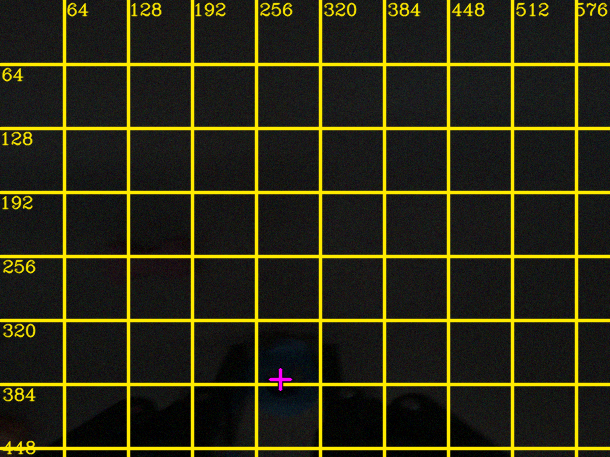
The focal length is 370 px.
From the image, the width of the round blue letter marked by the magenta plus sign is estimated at 0.03 m.
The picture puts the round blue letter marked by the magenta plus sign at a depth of 0.15 m.
